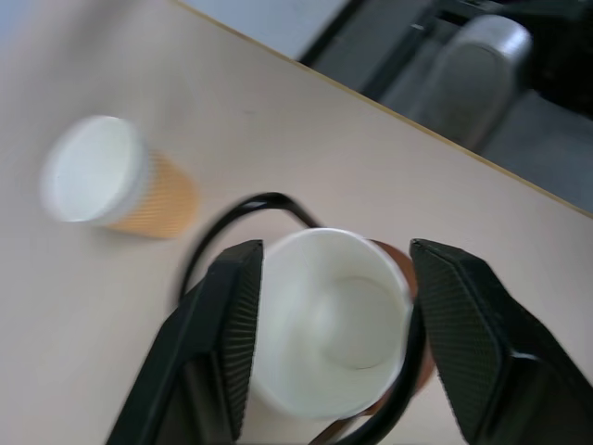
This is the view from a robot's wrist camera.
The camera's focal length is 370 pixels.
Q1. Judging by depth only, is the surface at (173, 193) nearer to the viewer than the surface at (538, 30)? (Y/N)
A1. Y

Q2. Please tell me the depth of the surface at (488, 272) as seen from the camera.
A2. approx. 7.4cm

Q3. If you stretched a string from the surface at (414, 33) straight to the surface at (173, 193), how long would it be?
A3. approx. 98.5cm

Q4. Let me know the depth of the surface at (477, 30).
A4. approx. 34.4cm

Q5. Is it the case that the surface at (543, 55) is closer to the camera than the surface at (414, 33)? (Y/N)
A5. Y

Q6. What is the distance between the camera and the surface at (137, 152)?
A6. approx. 22.9cm

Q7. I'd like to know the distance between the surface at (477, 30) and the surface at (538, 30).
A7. approx. 5.1cm

